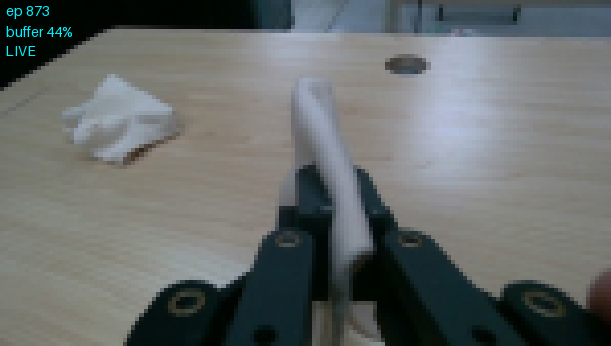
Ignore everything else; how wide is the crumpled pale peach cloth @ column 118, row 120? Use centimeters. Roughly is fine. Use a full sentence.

To grasp the crumpled pale peach cloth @ column 118, row 120, the gripper must open about 8cm.

